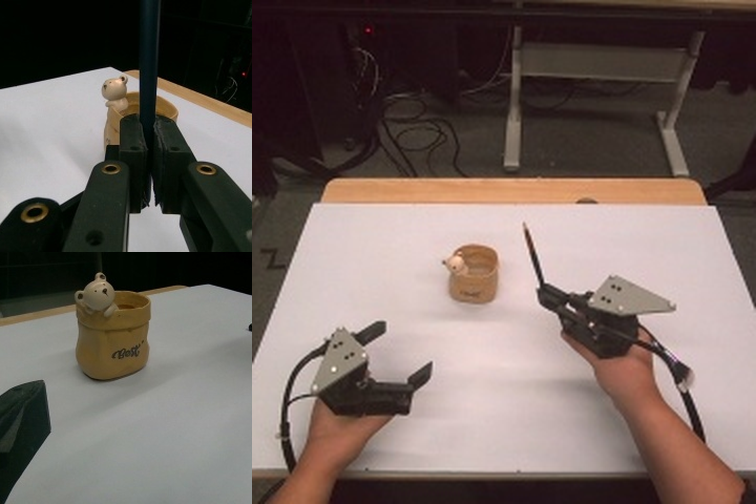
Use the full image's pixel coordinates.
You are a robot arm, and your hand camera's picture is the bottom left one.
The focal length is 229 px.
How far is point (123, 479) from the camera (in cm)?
15.7
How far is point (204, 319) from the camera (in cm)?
41.8
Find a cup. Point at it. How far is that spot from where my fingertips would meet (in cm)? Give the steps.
Where the fingertips would meet: pixel (157, 393), depth ≈ 11.4 cm
Cup: pixel (113, 336), depth ≈ 22.1 cm
Ahead = object depth - fingertip depth = 22.1 - 11.4 = 10.7 cm
Right of the fingertips ≈ -3.4 cm
Down from the fingertips ≈ -4.8 cm
Distance = sqrt(ahead^2 + right^2 + down^2) = sqrt(10.7^2 + (-3.4)^2 + (-4.8)^2) = 12.2 cm
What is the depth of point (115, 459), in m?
0.170
